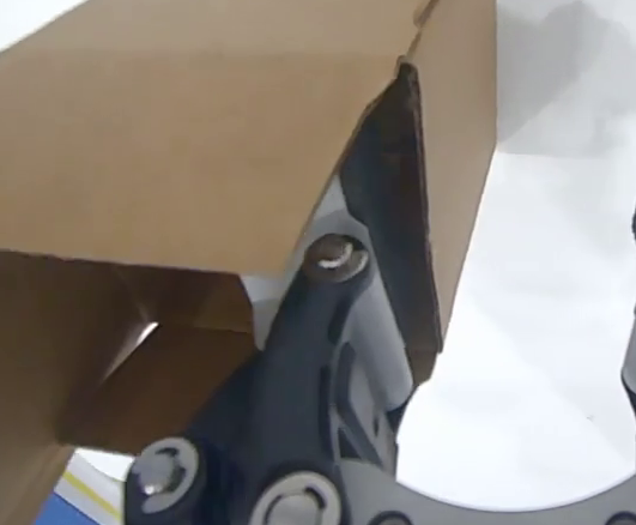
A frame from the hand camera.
1. Give me the range from the camera to pixel (338, 315).
(1) 9 cm (2) 19 cm
(1) 9 cm
2. Is pixel (377, 390) more remote from the camera than pixel (574, 109)?
(1) No (2) Yes
(1) No
3. camera to pixel (11, 375) distance pls
(1) 14 cm (2) 9 cm (3) 22 cm
(1) 14 cm
4. How far would I have to move to get from pixel (11, 375) to pixel (577, 139) in a straight line?
(1) 8 cm (2) 16 cm (3) 4 cm (4) 2 cm
(2) 16 cm
5. What is the Euclidean distance between pixel (338, 315) and pixel (377, 390)? Round it.
2 cm
6. Report the depth value at pixel (577, 139).
(1) 17 cm (2) 180 cm (3) 38 cm (4) 83 cm
(1) 17 cm
7. What's the z-distance of pixel (621, 132) from the camera?
(1) 8 cm (2) 17 cm
(2) 17 cm
8. Tell me the distance from the viewpoint to pixel (540, 22).
(1) 31 cm (2) 128 cm (3) 62 cm (4) 15 cm
(4) 15 cm
